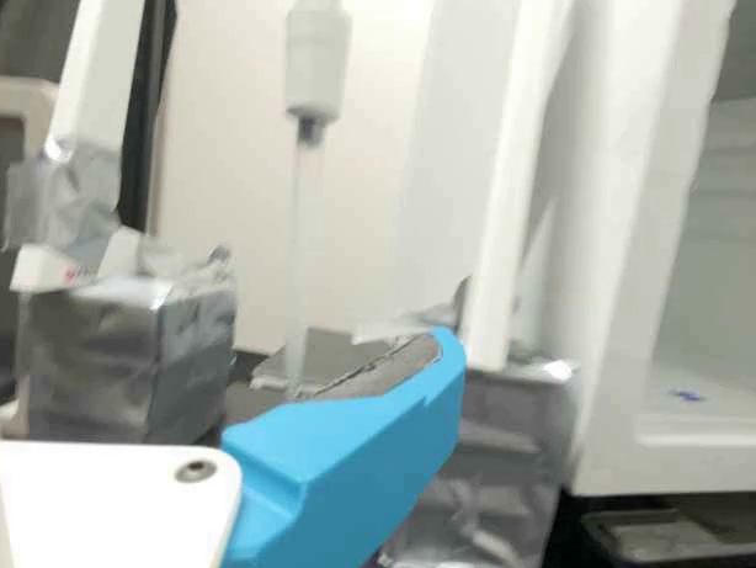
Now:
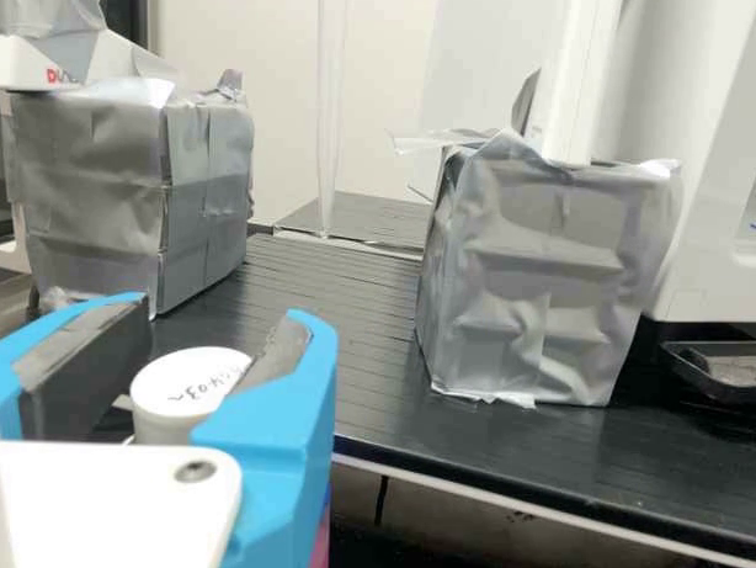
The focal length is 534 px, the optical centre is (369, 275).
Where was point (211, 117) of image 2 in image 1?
[200, 302]
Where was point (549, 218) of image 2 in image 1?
[476, 408]
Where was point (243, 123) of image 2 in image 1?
[228, 299]
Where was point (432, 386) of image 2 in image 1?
[382, 556]
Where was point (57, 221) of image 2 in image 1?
[58, 395]
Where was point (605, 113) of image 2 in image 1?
[528, 305]
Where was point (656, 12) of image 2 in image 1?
[560, 235]
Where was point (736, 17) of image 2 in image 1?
[613, 254]
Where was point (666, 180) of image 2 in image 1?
[564, 381]
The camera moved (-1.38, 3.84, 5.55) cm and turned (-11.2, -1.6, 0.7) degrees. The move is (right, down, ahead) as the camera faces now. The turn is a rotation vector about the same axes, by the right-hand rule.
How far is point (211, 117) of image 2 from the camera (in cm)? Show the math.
Match in image 1: (200, 302)
Lens distortion: small
Without the rotation = (200, 302) rotated by (11.2, 1.6, -0.7) degrees = (215, 199)
Disparity in y = 199 - 117 = 82 px
Pixels from centre = 199 - 275 = -76 px
Depth = (focal length * move down - pixels from centre * move ahead) / disparity = (534 * 3.84 - (-76) * 5.55) / 82 = (2050.56 - (-421.8)) / 82 = 2472.36 / 82 = 30.2 cm
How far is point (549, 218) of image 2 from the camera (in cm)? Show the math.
Match in image 1: (476, 408)
Lens distortion: small
Without the rotation = (476, 408) rotated by (11.2, 1.6, -0.7) degrees = (489, 300)
Disparity in y = 300 - 218 = 82 px
Pixels from centre = 300 - 275 = 25 px
Depth = (focal length * move down - pixels from centre * move ahead) / disparity = (534 * 3.84 - 25 * 5.55) / 82 = (2050.56 - 138.75) / 82 = 1911.81 / 82 = 23.3 cm
